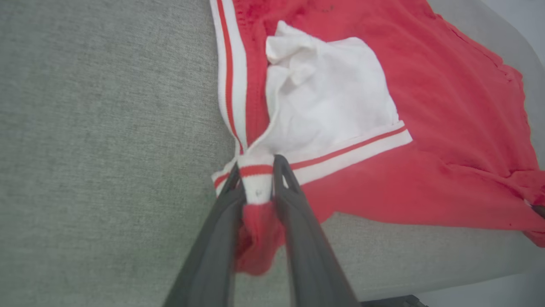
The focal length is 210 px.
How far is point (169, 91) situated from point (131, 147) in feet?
0.129

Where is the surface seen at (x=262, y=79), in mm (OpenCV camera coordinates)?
(-5, -42, 131)

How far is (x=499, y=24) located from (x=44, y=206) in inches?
24.44

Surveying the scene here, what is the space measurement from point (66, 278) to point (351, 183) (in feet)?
0.566

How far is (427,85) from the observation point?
0.664 feet

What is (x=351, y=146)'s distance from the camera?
0.147m

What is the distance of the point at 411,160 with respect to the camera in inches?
6.86

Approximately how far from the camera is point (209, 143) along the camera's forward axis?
0.428 feet

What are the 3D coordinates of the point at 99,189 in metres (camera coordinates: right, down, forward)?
(-0.091, 0.023, 0.109)

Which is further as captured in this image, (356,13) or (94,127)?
(356,13)

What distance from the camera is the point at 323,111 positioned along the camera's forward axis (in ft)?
0.460

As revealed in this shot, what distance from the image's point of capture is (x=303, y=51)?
13.4 cm

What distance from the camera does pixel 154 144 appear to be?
120 mm

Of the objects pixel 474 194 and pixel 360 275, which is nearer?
pixel 360 275

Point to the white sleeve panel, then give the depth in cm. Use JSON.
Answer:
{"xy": [332, 98], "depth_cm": 14.3}

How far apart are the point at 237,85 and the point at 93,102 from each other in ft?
0.264

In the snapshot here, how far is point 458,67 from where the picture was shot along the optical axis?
0.227 m

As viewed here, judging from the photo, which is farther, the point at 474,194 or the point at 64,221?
the point at 474,194
